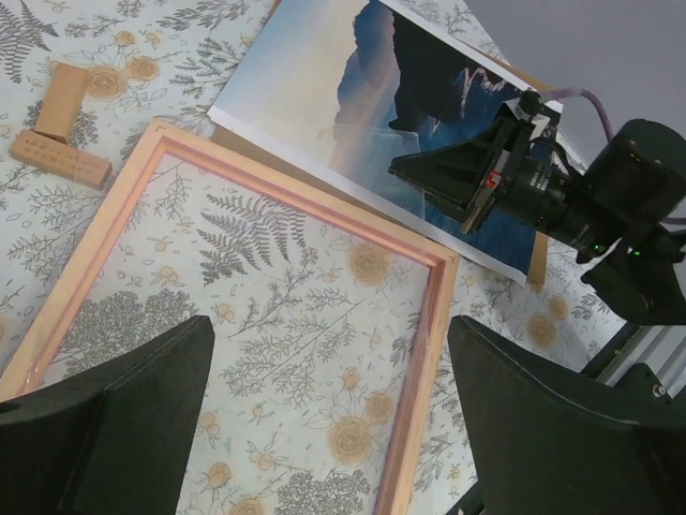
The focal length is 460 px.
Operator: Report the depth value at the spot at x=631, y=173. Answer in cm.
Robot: Somewhere near 34.0 centimeters.
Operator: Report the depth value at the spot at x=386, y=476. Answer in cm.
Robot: Somewhere near 41.2 centimeters.
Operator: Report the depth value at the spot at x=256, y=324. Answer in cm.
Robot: Somewhere near 41.8 centimeters.
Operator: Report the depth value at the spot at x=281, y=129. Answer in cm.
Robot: Somewhere near 48.5 centimeters.
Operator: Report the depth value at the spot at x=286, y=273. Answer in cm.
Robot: Somewhere near 44.3 centimeters.
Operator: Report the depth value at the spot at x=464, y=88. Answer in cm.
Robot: Somewhere near 59.9 centimeters.
